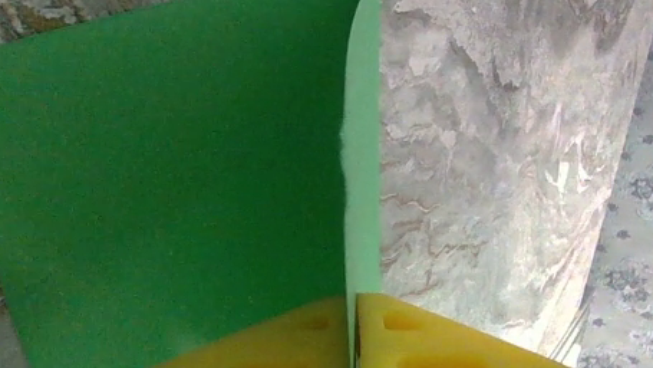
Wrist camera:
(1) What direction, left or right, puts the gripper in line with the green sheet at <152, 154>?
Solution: left
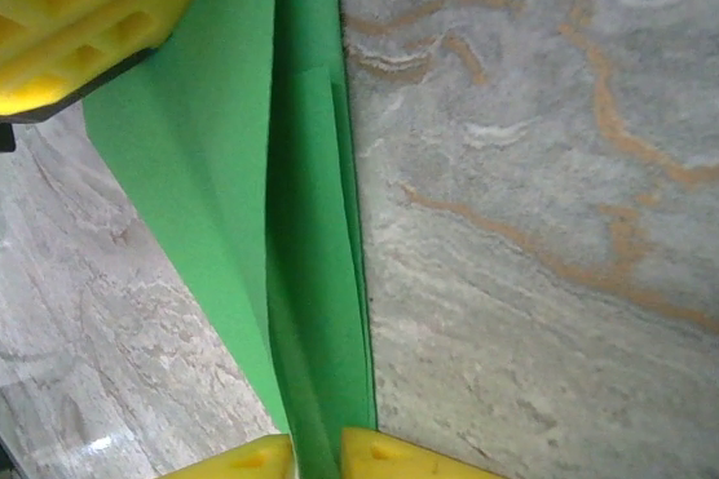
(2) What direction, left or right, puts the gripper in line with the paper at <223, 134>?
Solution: left
